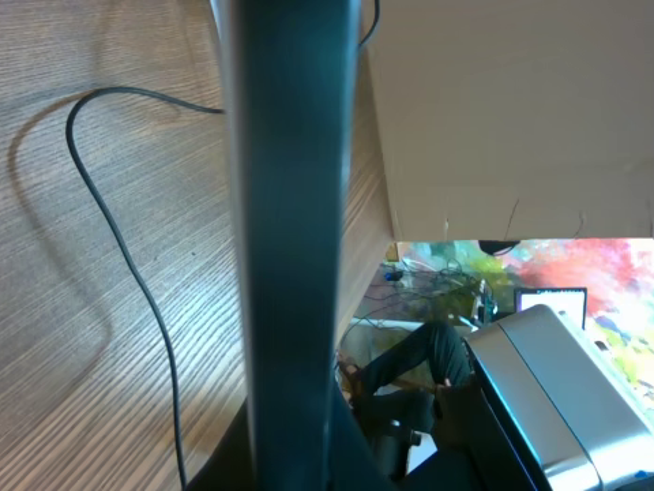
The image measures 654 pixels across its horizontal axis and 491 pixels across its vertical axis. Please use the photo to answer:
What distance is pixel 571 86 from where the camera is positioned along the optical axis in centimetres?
68.6

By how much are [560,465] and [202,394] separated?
0.371 m

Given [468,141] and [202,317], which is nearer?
[202,317]

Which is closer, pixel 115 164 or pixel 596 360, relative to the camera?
pixel 596 360

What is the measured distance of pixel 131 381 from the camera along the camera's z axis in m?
0.334

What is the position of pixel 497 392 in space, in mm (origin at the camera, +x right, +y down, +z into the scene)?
(40, 35, 107)

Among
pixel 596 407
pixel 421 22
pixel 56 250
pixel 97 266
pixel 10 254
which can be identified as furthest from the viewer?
pixel 421 22

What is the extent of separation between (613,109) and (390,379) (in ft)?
5.094

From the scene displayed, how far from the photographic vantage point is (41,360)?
0.881 feet

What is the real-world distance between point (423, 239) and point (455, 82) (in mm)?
320

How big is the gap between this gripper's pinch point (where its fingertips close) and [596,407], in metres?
0.065

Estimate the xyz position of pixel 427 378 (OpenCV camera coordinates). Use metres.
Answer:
(0.432, 0.581, 1.958)

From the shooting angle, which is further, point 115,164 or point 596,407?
point 115,164

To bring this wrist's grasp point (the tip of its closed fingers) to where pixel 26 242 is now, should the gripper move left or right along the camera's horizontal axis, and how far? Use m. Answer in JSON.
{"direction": "left", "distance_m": 0.178}

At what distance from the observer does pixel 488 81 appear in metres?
0.729

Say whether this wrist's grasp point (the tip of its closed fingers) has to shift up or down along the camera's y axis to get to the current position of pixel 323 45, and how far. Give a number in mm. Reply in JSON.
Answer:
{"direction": "up", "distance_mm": 51}

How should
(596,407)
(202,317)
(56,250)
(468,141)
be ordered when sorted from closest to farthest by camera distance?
1. (596,407)
2. (56,250)
3. (202,317)
4. (468,141)

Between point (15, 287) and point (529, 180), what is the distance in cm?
76.6

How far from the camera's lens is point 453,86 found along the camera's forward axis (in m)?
0.755

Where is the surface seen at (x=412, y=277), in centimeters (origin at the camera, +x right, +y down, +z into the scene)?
(47.0, 18.0, 251.6)

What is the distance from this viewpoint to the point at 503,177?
801 millimetres

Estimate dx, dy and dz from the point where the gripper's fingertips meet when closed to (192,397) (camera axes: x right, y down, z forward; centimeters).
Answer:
(-11.7, 10.7, 30.5)

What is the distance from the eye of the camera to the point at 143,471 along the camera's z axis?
1.139ft

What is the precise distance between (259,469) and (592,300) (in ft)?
8.390

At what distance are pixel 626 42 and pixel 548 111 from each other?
0.124m

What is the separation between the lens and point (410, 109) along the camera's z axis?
0.807 meters

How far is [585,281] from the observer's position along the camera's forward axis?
2.225 metres
